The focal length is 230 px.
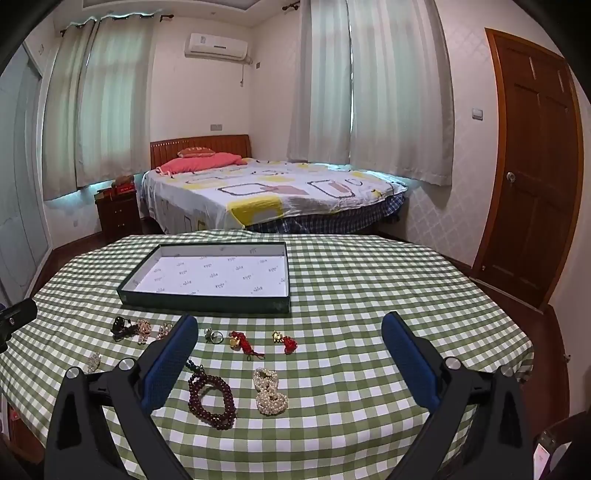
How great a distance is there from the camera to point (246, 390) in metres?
0.232

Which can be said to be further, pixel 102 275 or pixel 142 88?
pixel 142 88

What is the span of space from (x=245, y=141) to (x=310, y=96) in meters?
1.305

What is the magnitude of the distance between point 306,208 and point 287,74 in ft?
7.023

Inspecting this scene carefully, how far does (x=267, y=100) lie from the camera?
7.732 ft

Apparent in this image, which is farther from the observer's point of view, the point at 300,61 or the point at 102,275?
the point at 300,61

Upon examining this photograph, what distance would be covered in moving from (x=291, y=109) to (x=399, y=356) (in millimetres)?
2635

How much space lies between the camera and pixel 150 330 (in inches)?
12.00

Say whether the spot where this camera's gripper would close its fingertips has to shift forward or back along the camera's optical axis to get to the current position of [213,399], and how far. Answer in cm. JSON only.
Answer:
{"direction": "forward", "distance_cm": 8.6}

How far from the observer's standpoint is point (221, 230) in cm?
71.1

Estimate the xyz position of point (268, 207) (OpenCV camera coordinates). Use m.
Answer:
(-0.069, -0.165, 0.803)

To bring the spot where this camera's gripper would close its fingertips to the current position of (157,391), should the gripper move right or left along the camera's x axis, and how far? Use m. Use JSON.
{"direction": "left", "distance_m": 0.050}

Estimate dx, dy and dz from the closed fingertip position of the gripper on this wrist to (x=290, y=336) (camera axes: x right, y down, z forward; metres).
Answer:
(0.003, 0.085, 0.189)

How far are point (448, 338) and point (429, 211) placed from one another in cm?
151.4

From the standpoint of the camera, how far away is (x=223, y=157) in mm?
2245

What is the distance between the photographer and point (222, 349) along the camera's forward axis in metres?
0.290

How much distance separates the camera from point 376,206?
1.326 m

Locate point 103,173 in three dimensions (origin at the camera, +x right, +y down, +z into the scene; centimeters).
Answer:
(-195.7, -84.6, 169.0)

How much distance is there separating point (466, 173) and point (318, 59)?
1659 mm

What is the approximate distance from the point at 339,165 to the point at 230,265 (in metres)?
1.720

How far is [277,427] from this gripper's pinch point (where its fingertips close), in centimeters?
15.7

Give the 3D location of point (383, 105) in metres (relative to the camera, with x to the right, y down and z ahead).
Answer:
(0.740, -1.154, 1.368)

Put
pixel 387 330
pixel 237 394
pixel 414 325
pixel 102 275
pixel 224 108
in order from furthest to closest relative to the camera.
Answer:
pixel 224 108 → pixel 102 275 → pixel 414 325 → pixel 237 394 → pixel 387 330

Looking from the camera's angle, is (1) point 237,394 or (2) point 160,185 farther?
(2) point 160,185

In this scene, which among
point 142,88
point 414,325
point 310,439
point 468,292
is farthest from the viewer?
point 142,88

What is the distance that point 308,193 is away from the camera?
1.025 metres

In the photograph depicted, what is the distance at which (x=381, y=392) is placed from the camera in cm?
22.1
